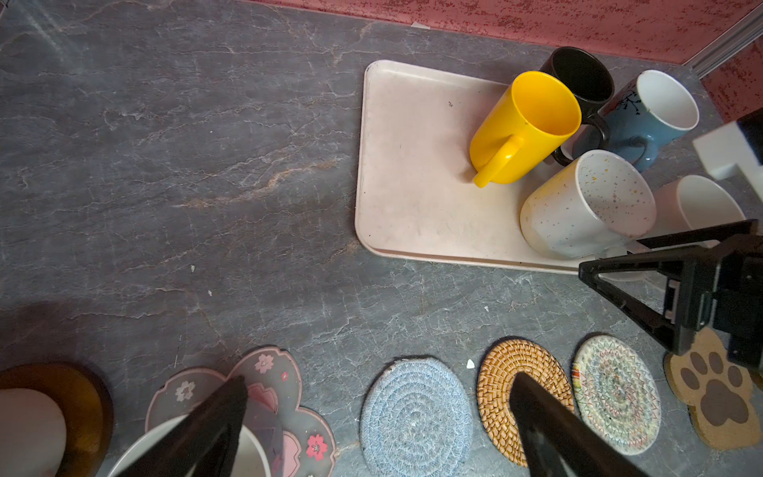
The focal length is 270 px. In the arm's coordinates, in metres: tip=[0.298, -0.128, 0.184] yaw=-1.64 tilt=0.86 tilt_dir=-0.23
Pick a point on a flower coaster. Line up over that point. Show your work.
Flower coaster: at (264, 384)
Going straight down, the gripper lands at: (343, 367)
Error right in the picture ≈ -0.068 m
Error up in the picture ≈ -0.011 m
Picture right, in the arm's axes = (cos(yaw), sin(yaw)) = (cos(-1.64), sin(-1.64)) = (-0.069, -0.998)
Picture up, in the arm's axes = (-sin(yaw), cos(yaw)) = (0.998, -0.069)
Move = error right * picture right + error up * picture up = -0.068 * (-0.069, -0.998) + (-0.011) * (0.998, -0.069) = (-0.006, 0.069) m
Target = tip + move = (0.298, -0.128) + (-0.006, 0.069) = (0.292, -0.059) m
Length of the move = sqrt((-0.006)^2 + 0.069^2) = 0.069 m
Lined up before moving (within 0.02 m)? 0.069 >= 0.02, so no
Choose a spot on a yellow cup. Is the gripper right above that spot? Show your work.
Yellow cup: at (525, 123)
Going straight down, the gripper lands at: (343, 367)
Error right in the picture ≈ 0.164 m
Error up in the picture ≈ 0.207 m
Picture right, in the arm's axes = (cos(yaw), sin(yaw)) = (cos(-1.64), sin(-1.64)) = (-0.069, -0.998)
Picture up, in the arm's axes = (-sin(yaw), cos(yaw)) = (0.998, -0.069)
Move = error right * picture right + error up * picture up = 0.164 * (-0.069, -0.998) + 0.207 * (0.998, -0.069) = (0.195, -0.178) m
Target = tip + move = (0.298, -0.128) + (0.195, -0.178) = (0.493, -0.306) m
Length of the move = sqrt(0.195^2 + (-0.178)^2) = 0.264 m
Lined up (within 0.02 m)? 0.264 >= 0.02, so no
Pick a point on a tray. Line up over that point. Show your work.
Tray: at (412, 173)
Going straight down, the gripper lands at: (343, 367)
Error right in the picture ≈ 0.079 m
Error up in the picture ≈ 0.207 m
Picture right, in the arm's axes = (cos(yaw), sin(yaw)) = (cos(-1.64), sin(-1.64)) = (-0.069, -0.998)
Picture up, in the arm's axes = (-sin(yaw), cos(yaw)) = (0.998, -0.069)
Move = error right * picture right + error up * picture up = 0.079 * (-0.069, -0.998) + 0.207 * (0.998, -0.069) = (0.201, -0.093) m
Target = tip + move = (0.298, -0.128) + (0.201, -0.093) = (0.499, -0.221) m
Length of the move = sqrt(0.201^2 + (-0.093)^2) = 0.221 m
Lined up before moving (within 0.02 m)? 0.221 >= 0.02, so no
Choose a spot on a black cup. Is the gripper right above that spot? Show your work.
Black cup: at (578, 74)
Going straight down, the gripper lands at: (343, 367)
Error right in the picture ≈ 0.276 m
Error up in the picture ≈ 0.311 m
Picture right, in the arm's axes = (cos(yaw), sin(yaw)) = (cos(-1.64), sin(-1.64)) = (-0.069, -0.998)
Picture up, in the arm's axes = (-sin(yaw), cos(yaw)) = (0.998, -0.069)
Move = error right * picture right + error up * picture up = 0.276 * (-0.069, -0.998) + 0.311 * (0.998, -0.069) = (0.291, -0.297) m
Target = tip + move = (0.298, -0.128) + (0.291, -0.297) = (0.589, -0.425) m
Length of the move = sqrt(0.291^2 + (-0.297)^2) = 0.416 m
Lined up (within 0.02 m)? 0.416 >= 0.02, so no
